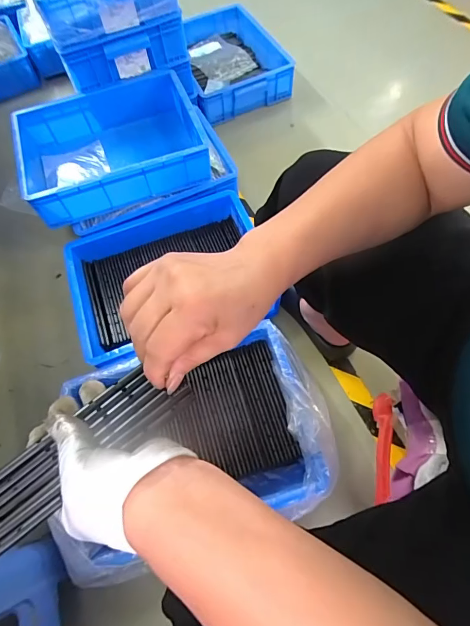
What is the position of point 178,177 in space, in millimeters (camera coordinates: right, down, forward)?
(-131, -321, 890)

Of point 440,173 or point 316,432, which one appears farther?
point 316,432

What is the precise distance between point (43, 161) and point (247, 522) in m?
1.032

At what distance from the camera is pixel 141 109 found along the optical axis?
40.04 inches

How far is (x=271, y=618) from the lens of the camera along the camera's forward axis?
0.206 meters

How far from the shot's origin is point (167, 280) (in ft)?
0.859

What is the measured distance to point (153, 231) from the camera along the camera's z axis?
0.915 metres

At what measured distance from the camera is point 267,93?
117.7 cm

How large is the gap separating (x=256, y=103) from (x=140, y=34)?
40.8cm

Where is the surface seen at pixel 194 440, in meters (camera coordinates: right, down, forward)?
(-0.071, 0.226, 0.705)

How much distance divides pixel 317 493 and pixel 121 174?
0.732m

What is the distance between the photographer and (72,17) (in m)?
0.845

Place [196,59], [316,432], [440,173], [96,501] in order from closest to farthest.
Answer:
[96,501] → [440,173] → [316,432] → [196,59]

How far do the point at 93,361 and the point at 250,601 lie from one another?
606 mm

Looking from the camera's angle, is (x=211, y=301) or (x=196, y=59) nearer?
(x=211, y=301)

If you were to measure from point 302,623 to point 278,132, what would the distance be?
119.5 cm

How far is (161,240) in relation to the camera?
931 millimetres

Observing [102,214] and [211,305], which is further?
[102,214]

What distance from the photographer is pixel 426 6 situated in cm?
141.8

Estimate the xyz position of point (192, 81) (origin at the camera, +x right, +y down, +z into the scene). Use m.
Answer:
(-0.121, -0.668, 1.078)

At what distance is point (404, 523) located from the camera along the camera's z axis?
34.8 cm

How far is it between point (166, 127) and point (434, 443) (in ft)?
3.154

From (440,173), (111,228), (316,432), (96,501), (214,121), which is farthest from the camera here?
(214,121)
